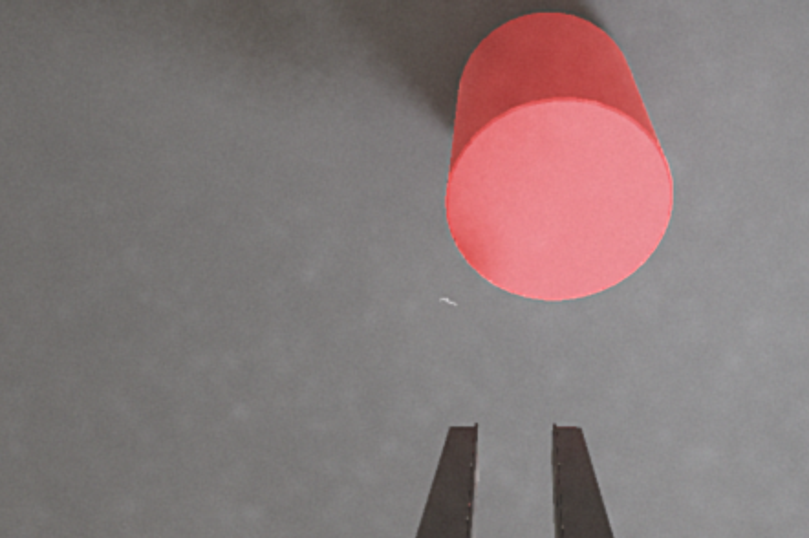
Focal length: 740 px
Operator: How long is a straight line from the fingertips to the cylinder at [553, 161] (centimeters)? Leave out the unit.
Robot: 5.2
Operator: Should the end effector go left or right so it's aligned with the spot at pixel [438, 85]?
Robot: left
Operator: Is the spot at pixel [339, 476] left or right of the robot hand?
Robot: left
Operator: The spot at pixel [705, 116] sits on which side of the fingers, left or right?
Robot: right
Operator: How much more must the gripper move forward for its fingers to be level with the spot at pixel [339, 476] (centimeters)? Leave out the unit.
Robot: 8.9
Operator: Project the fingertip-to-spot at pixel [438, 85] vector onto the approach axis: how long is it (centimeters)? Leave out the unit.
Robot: 8.6
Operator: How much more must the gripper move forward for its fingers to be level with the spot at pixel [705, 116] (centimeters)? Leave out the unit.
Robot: 8.8
